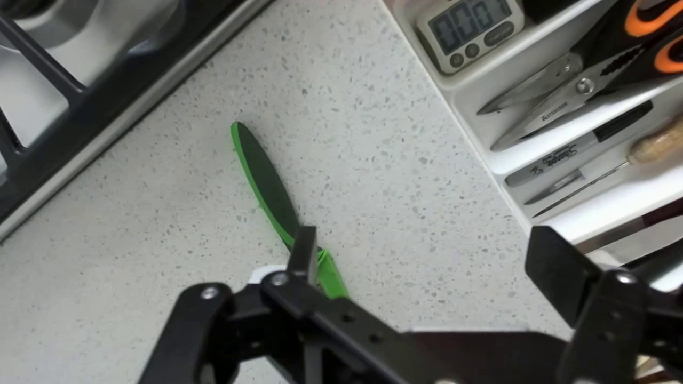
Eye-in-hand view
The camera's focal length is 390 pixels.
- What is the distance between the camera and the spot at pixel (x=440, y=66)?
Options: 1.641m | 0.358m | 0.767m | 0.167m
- 0.358m
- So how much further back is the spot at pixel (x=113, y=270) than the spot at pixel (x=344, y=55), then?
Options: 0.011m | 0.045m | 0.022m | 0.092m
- 0.092m
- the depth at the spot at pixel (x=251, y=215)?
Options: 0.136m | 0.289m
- 0.289m
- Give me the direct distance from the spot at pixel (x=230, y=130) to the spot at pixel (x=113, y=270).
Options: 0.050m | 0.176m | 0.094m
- 0.176m
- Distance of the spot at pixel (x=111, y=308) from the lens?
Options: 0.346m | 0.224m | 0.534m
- 0.346m
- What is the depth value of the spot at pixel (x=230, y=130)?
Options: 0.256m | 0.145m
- 0.256m
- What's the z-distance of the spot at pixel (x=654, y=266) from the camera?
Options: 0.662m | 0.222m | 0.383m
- 0.383m
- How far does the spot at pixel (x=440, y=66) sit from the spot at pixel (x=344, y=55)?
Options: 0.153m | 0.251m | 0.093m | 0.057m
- 0.153m
